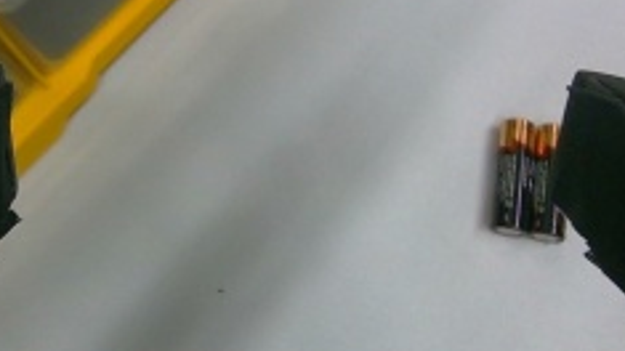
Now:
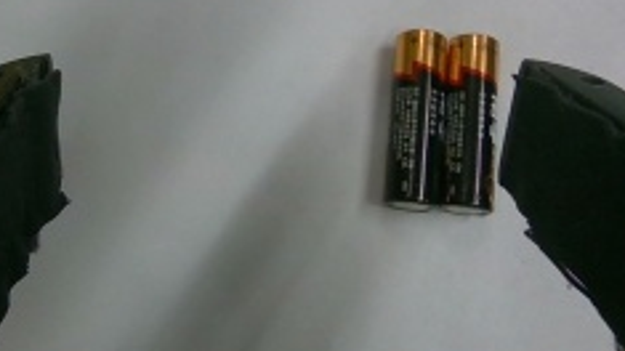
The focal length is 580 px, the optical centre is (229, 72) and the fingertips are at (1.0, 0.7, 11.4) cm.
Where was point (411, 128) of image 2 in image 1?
[511, 181]
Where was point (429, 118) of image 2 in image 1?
[523, 175]
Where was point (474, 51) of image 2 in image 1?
[554, 135]
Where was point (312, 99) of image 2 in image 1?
[442, 159]
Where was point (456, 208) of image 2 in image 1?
[539, 236]
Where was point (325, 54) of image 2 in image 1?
[452, 129]
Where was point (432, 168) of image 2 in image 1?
[524, 208]
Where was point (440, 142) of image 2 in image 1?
[529, 191]
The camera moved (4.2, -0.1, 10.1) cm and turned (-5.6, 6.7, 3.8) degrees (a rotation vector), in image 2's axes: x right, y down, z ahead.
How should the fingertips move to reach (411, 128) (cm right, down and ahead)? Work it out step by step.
In image 1: (511, 181)
Lens distortion: small
With the camera's turn undone = (511, 181) rotated by (5.6, -6.7, -3.8) degrees = (433, 104)
Disparity in y = 104 - 128 = -24 px
Pixels from centre = 104 - 72 = 32 px
Depth = (focal length × move down - pixels from centre × move ahead) / disparity = (580 × (-0.1) - 32 × 10.1) / (-24) = (-58 - 323.2) / (-24) = -381.2 / (-24) = 15.9 cm
Right of the camera = (x - centre x) × depth / focal length = (411 - 229) × 15.9 / 580 = 5.0 cm
Down from the camera = (y - centre y) × depth / focal length = (128 - 72) × 15.9 / 580 = 1.5 cm
From the fingertips = (right, down, depth) - fingertips = (5.0, 1.5, 15.9) - (1.0, 0.7, 11.4) = (4.0, 0.8, 4.5) cm
Would the fingertips close on that exact spot? no
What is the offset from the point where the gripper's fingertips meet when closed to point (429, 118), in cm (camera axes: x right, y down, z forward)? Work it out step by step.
In image 1: (523, 175)
Lens distortion: small
With the camera's turn undone = (523, 175) rotated by (5.6, -6.7, -3.8) degrees = (444, 97)
Disparity in y = 97 - 118 = -21 px
Pixels from centre = 97 - 72 = 25 px
Depth = (focal length × move down - pixels from centre × move ahead) / disparity = (580 × (-0.1) - 25 × 10.1) / (-21) = (-58 - 252.5) / (-21) = -310.5 / (-21) = 14.8 cm
Right of the camera = (x - centre x) × depth / focal length = (429 - 229) × 14.8 / 580 = 5.1 cm
Down from the camera = (y - centre y) × depth / focal length = (118 - 72) × 14.8 / 580 = 1.2 cm
From the fingertips = (right, down, depth) - fingertips = (5.1, 1.2, 14.8) - (1.0, 0.7, 11.4) = (4.1, 0.5, 3.4) cm
Would the fingertips close on that exact spot? no
